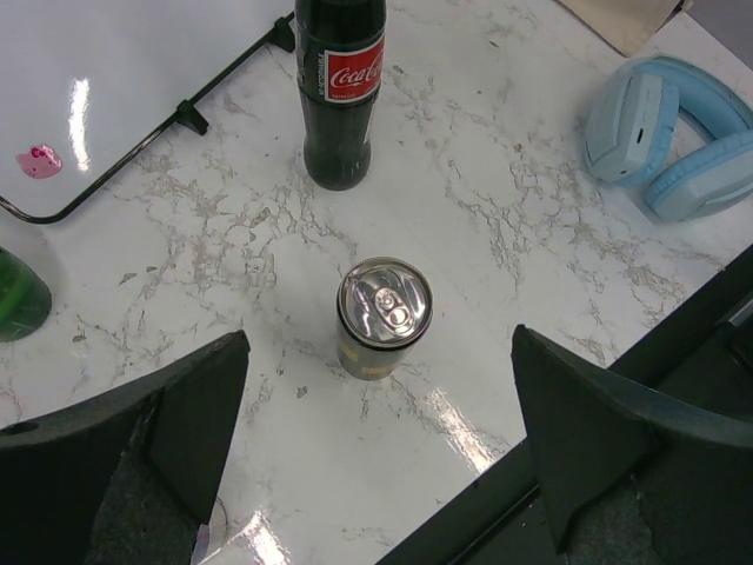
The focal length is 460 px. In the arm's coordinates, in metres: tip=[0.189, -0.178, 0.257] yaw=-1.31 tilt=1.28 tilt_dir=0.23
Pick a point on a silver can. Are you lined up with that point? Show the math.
Silver can: pixel (385, 306)
Where the gripper would land if lowered straight down: (350, 425)
Offset right in the image ≈ 0.013 m
Offset up in the image ≈ 0.050 m
Image right, in the arm's axes = (cos(yaw), sin(yaw)) = (cos(-1.31), sin(-1.31)) = (0.258, -0.966)
Image up, in the arm's axes = (-sin(yaw), cos(yaw)) = (0.966, 0.258)
Move = offset right × image right + offset up × image up = 0.013 × (0.258, -0.966) + 0.050 × (0.966, 0.258) = (0.052, 0.000) m
New position = tip + move = (0.189, -0.178) + (0.052, 0.000) = (0.241, -0.178) m
Length of the move = √(0.052² + 0.000²) = 0.052 m
Lined up (within 0.02 m)? 0.052 ≥ 0.02, so no
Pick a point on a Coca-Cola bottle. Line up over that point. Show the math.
Coca-Cola bottle: pixel (341, 32)
Where the gripper would land if lowered straight down: (350, 425)
Offset right in the image ≈ -0.016 m
Offset up in the image ≈ 0.219 m
Image right, in the arm's axes = (cos(yaw), sin(yaw)) = (cos(-1.31), sin(-1.31)) = (0.258, -0.966)
Image up, in the arm's axes = (-sin(yaw), cos(yaw)) = (0.966, 0.258)
Move = offset right × image right + offset up × image up = -0.016 × (0.258, -0.966) + 0.219 × (0.966, 0.258) = (0.207, 0.072) m
New position = tip + move = (0.189, -0.178) + (0.207, 0.072) = (0.396, -0.106) m
Length of the move = √(0.207² + 0.072²) = 0.219 m
Lined up to begin with (within 0.02 m)? 0.219 ≥ 0.02, so no
